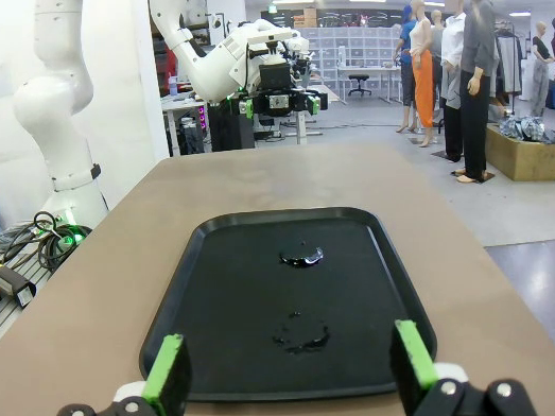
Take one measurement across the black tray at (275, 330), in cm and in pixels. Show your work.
Real size: about 25.5 cm
Edges: (158, 312), (418, 298)
Size in the image = sqrt((418 - 158)^2 + (312 - 298)^2) = 260 px
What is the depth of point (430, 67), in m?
3.38
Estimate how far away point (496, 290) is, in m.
0.34
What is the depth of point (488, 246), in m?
1.97
